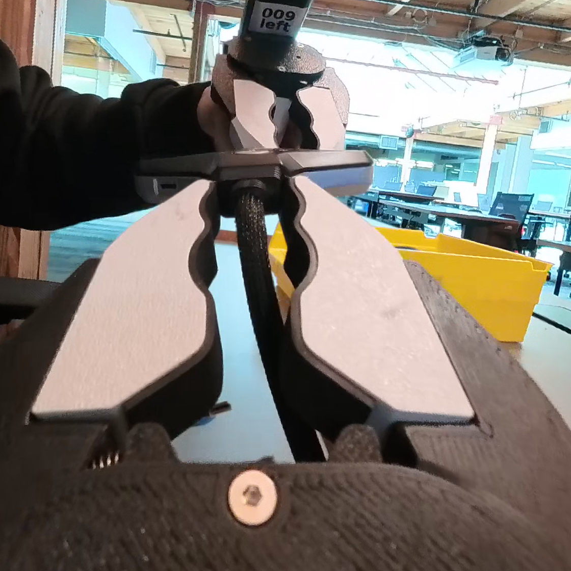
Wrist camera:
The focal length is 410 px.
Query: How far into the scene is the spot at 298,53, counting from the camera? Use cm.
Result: 27.8
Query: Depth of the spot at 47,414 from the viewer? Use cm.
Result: 6.5
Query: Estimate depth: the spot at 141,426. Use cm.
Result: 6.4
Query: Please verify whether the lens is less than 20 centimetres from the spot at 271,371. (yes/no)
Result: yes
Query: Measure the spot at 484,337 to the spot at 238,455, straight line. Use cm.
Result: 21.0
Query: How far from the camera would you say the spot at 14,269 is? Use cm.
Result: 83.8
